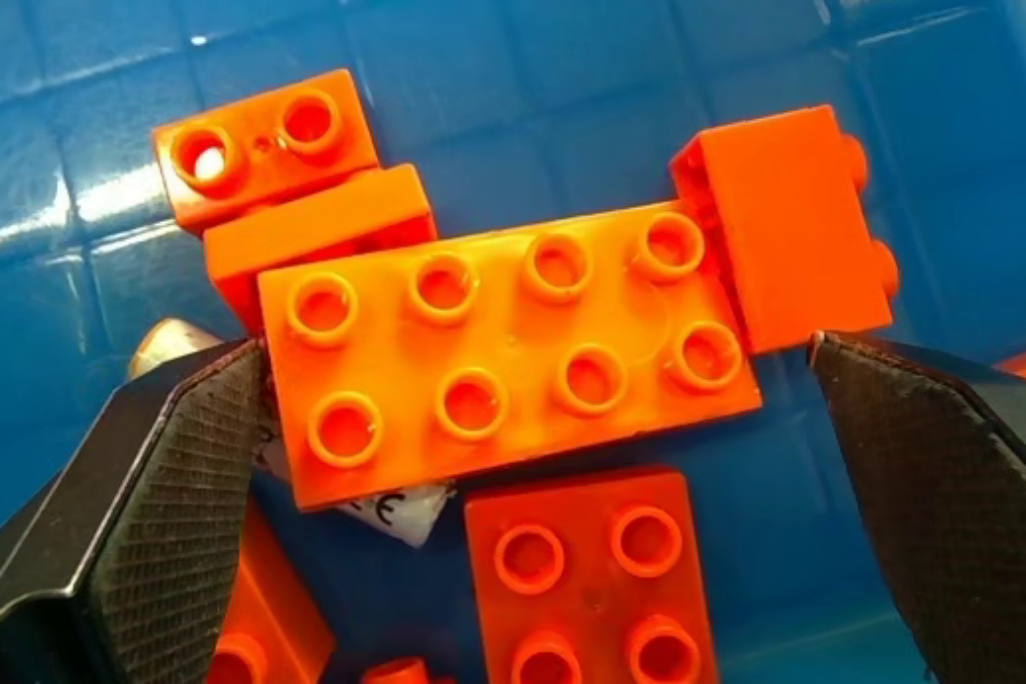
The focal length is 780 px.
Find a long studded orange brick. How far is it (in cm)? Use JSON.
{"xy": [431, 362], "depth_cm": 9.8}
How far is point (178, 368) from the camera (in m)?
0.085
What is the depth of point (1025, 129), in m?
0.125
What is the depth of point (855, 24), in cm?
12.8
